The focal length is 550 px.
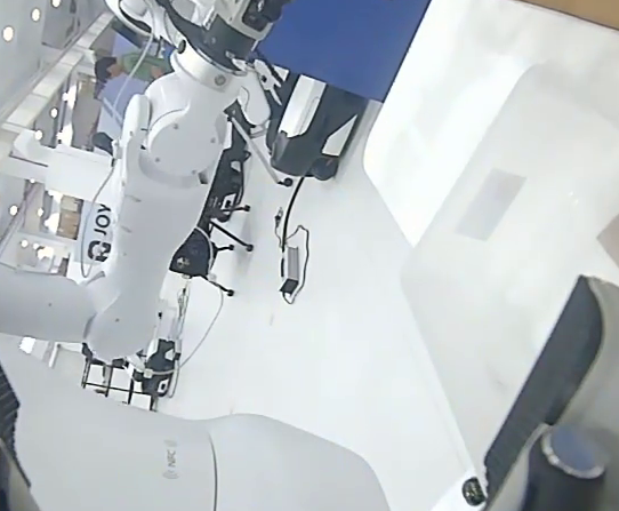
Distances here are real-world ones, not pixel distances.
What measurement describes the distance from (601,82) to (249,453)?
418mm

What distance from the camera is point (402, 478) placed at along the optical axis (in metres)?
1.733

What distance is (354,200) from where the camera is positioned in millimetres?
2635

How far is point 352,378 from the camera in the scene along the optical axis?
2.169 metres

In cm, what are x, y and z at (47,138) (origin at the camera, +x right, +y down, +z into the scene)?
(-264.1, -122.9, 545.5)

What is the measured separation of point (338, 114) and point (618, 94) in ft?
7.801

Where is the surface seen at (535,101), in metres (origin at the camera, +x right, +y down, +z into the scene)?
(0.155, -0.103, 0.389)

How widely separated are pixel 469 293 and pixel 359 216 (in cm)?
205.5

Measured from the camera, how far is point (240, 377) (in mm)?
3256

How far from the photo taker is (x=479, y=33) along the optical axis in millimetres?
626

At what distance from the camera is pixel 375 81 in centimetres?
152.3

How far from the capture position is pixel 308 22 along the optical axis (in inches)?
55.92

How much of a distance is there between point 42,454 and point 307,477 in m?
0.230

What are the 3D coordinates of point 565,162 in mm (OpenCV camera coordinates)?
(196, -69, 435)

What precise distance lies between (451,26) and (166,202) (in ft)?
1.307

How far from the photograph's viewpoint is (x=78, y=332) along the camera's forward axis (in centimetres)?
69.3

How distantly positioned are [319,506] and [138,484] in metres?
0.160

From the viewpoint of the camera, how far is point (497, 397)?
0.460 metres
